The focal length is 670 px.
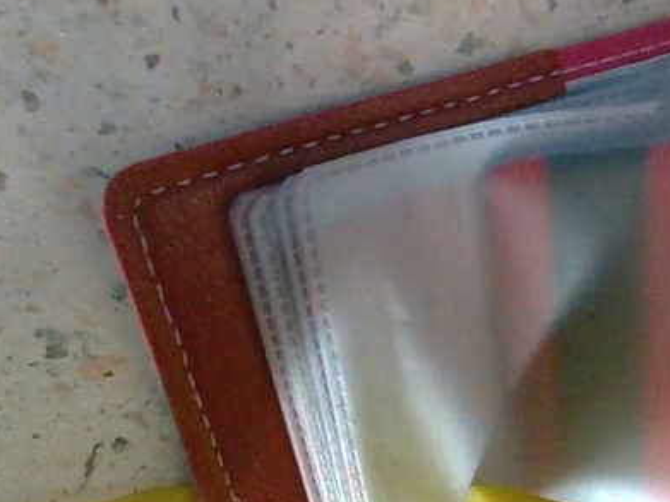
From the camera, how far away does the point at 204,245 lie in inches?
3.15

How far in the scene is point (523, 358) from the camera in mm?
88

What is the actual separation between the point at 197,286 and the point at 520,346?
4.2 cm

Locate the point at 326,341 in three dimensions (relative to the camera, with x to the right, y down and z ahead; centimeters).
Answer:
(-0.1, 1.1, 8.2)

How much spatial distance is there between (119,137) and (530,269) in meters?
0.05

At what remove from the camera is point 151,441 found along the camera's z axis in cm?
8.7

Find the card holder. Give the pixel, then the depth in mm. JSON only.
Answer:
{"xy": [184, 326], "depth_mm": 82}

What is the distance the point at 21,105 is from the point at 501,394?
0.07m

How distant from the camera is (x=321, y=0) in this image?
0.08 m

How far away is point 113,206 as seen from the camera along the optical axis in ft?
0.25

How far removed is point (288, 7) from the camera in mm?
78

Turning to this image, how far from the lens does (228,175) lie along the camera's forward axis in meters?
0.08

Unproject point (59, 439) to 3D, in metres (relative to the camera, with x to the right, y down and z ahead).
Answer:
(-0.035, 0.024, 0.084)

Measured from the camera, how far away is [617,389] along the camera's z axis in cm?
9.2

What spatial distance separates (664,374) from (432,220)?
0.04m
